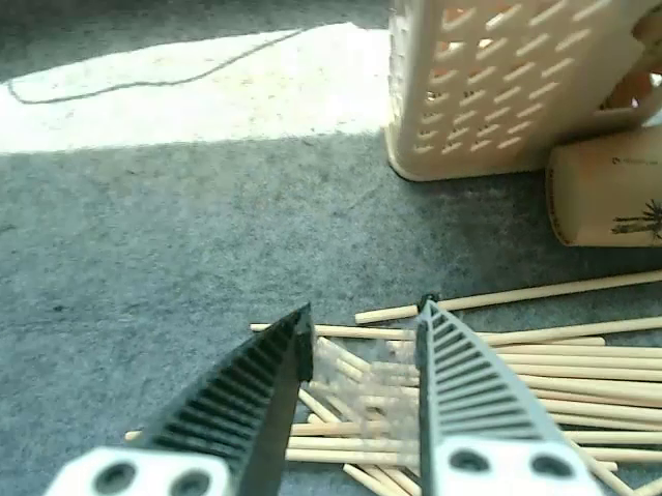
In this picture, how far from the camera is the spot at pixel (368,202)? Round it. -> 28 cm
Depth to the spot at pixel (225,420), please. Round it. -> 9 cm
Need to know if the spot at pixel (579,285) is further from the camera than the spot at pixel (112,463). -> yes
